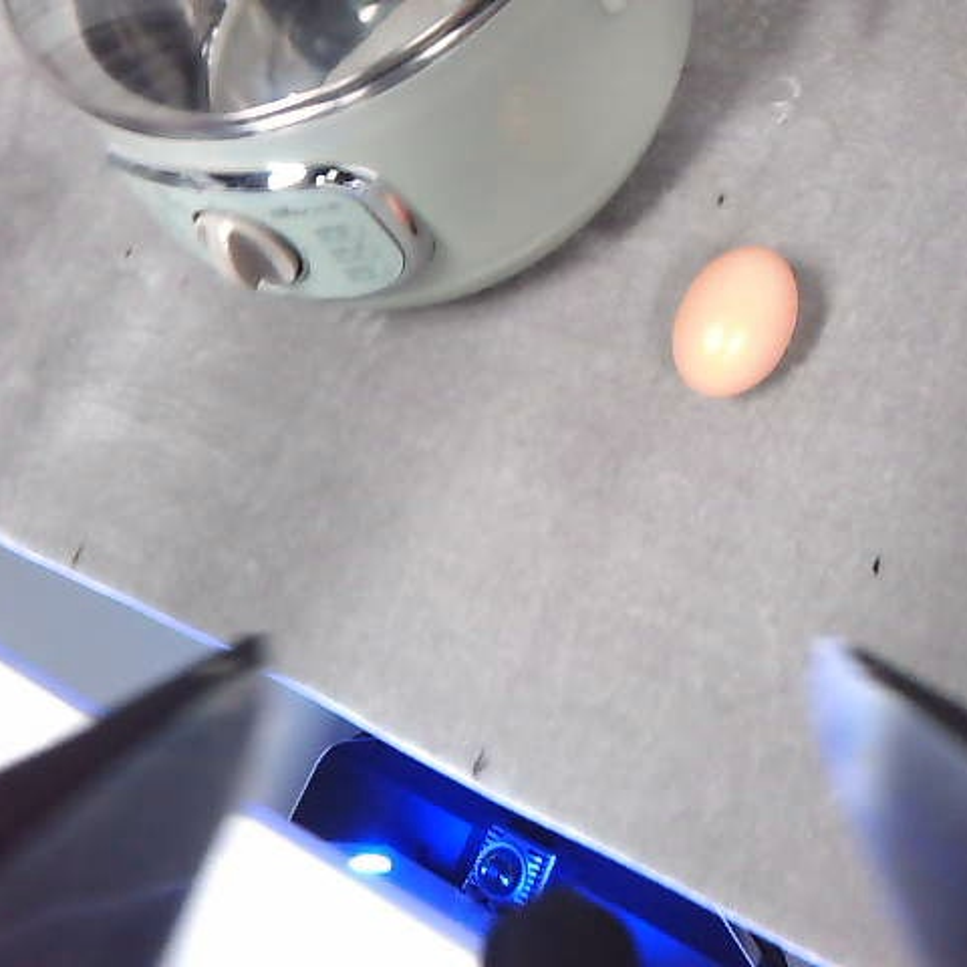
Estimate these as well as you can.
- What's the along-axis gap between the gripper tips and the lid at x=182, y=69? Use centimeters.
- Around 33.2 centimeters forward.
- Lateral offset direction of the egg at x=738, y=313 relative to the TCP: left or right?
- Looks like right.
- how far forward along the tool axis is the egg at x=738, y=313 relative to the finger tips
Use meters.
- About 0.217 meters, forward only.
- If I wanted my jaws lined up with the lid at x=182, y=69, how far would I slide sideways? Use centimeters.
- Close to 16.1 centimeters to the left.
